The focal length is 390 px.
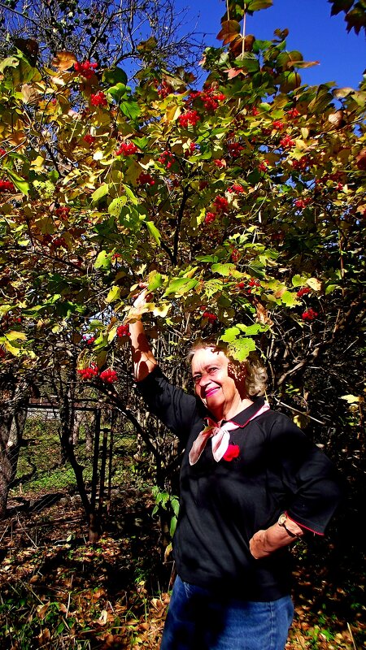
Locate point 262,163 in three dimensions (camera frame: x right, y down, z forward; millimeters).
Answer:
(508, -1033, 2512)

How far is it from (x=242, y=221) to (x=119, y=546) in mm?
4126

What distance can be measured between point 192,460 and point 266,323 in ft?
2.62

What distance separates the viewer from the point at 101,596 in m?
3.59

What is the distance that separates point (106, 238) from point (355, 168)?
1.62 meters

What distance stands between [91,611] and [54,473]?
319 inches

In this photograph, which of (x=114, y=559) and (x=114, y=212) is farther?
(x=114, y=559)

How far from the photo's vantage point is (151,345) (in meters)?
3.68

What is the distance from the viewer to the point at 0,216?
2232 millimetres

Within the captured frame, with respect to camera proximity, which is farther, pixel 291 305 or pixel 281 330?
pixel 281 330

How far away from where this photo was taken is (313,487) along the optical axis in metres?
1.29

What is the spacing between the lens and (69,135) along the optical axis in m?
2.10

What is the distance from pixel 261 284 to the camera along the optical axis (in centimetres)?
198

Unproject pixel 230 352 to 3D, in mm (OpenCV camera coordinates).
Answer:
(191, 109, 1574)

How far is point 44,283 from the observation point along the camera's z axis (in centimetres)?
283

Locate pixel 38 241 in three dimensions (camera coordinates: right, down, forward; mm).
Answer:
(-997, -576, 2711)

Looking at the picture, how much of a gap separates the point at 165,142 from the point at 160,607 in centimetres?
347

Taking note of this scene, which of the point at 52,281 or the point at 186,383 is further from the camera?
the point at 186,383

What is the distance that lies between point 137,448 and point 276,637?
14.0 ft

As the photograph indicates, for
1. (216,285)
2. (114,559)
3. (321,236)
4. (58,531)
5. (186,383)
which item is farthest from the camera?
(58,531)

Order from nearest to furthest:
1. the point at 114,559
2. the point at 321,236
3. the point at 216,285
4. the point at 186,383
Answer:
the point at 216,285 < the point at 321,236 < the point at 186,383 < the point at 114,559

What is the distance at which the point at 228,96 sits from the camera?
198 centimetres

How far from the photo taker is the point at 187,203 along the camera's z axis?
2.73 m
